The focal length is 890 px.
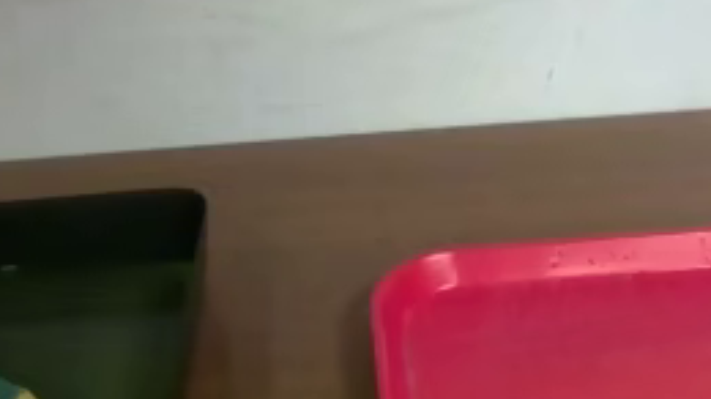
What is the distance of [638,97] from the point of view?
0.624 meters

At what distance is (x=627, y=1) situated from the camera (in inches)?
23.40

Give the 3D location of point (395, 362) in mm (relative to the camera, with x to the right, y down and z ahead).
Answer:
(17, 71, 383)

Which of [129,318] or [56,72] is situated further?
[56,72]

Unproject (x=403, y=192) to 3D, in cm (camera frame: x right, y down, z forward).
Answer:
(2.8, -0.4, 54.5)

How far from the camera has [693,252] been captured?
0.447m

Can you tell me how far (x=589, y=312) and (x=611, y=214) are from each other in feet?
0.333

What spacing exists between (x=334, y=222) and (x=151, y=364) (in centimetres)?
15.3

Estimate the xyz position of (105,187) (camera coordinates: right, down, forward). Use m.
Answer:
(-0.165, -0.008, 0.582)

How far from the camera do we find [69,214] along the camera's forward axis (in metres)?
0.468

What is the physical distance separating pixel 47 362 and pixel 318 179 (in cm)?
22.1

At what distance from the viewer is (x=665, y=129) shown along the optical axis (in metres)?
0.601

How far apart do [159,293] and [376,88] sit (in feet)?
0.771

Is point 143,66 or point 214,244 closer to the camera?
point 214,244

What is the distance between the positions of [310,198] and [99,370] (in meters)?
0.189

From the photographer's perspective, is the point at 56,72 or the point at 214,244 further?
the point at 56,72

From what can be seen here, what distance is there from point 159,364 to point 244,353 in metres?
0.039

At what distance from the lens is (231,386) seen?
0.389 m

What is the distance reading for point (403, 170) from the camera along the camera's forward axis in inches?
22.53

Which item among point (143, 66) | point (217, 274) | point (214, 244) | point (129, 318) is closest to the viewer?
point (129, 318)

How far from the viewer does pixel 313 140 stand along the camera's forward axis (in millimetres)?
623

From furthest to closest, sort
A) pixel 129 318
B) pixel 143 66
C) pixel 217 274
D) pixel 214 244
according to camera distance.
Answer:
pixel 143 66 > pixel 214 244 > pixel 217 274 > pixel 129 318

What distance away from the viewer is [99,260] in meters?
0.477
